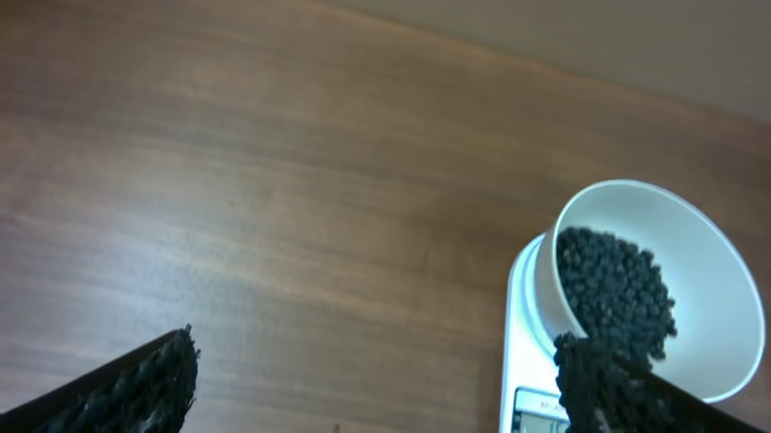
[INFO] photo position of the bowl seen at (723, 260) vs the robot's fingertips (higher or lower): higher
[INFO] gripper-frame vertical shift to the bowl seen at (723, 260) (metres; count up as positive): -0.097
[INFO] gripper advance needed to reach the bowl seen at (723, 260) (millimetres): 196
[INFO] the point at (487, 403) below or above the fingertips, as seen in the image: below
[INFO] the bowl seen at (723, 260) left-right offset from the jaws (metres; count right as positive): 0.272
